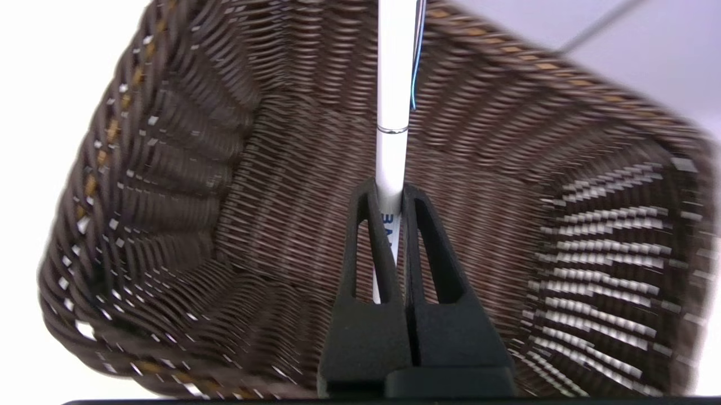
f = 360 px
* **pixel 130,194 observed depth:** 6.0 inches
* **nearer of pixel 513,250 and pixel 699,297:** pixel 699,297
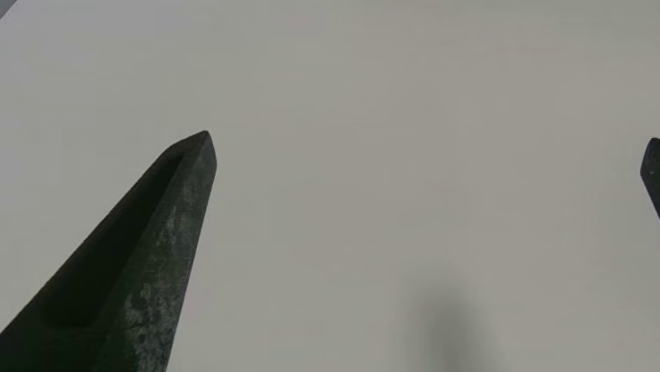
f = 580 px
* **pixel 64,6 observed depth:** 15.1 inches
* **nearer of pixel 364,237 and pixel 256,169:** pixel 364,237
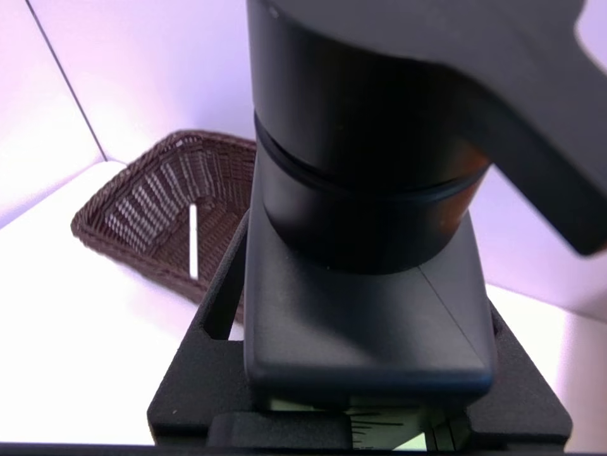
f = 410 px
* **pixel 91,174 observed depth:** 25.6 inches
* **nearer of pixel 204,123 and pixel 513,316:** pixel 513,316
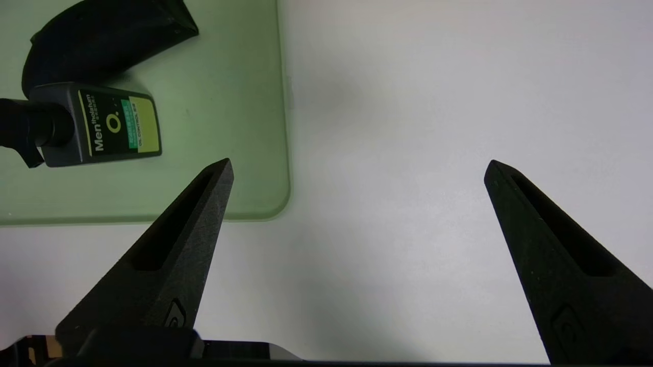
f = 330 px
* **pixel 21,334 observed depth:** 16.1 inches
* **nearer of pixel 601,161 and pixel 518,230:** pixel 518,230
